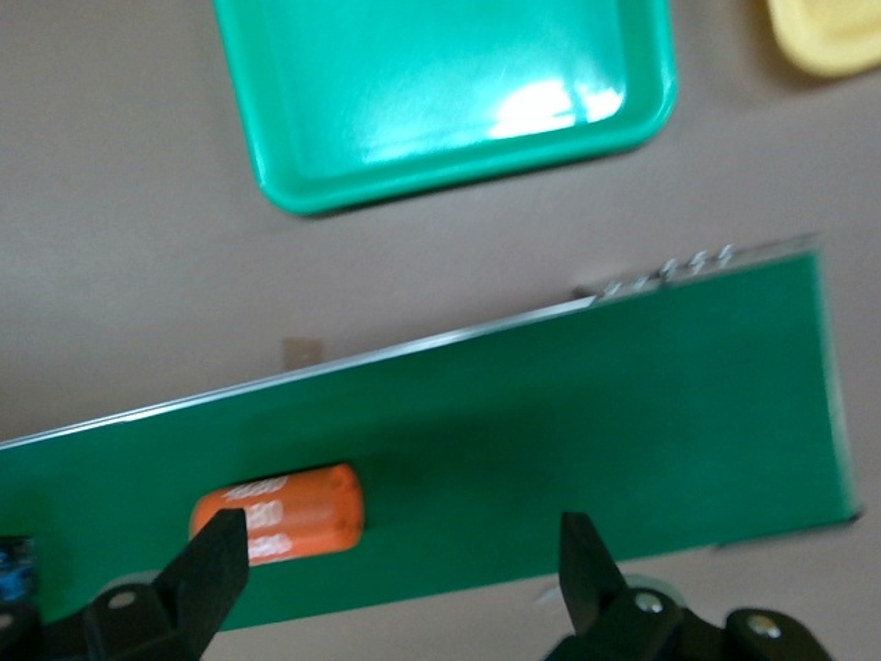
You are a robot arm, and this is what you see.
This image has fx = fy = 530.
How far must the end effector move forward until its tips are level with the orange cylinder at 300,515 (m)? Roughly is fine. Around 0.10m to go.
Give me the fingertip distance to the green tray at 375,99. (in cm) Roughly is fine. The gap is 27cm.
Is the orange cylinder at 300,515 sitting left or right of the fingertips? Left, as far as I can tell.
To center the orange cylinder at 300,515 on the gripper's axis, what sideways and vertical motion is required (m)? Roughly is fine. Move the gripper 0.06m to the left and 0.05m down.
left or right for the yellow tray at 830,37 Going by the photo, right.
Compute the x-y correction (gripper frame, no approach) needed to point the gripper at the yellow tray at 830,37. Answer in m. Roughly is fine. Aligning the claw with the yellow tray at 830,37 in the gripper's own frame takes 0.23m to the right and 0.21m up.
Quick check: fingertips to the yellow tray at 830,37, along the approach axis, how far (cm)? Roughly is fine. 15cm.
